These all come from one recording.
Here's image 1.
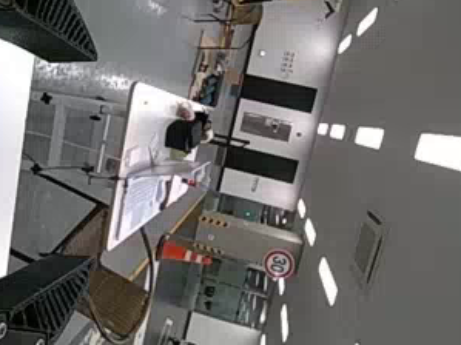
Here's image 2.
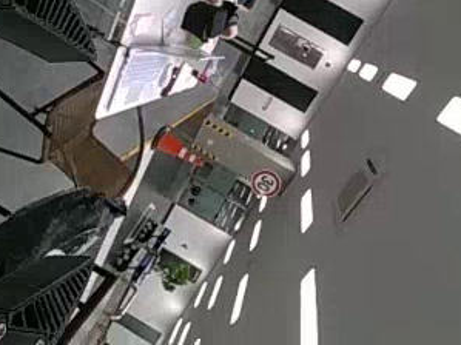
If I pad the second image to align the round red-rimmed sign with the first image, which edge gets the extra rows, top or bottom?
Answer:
top
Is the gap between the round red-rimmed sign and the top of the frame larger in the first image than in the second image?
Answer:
yes
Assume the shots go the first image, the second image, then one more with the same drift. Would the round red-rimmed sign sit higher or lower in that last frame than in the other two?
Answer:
higher
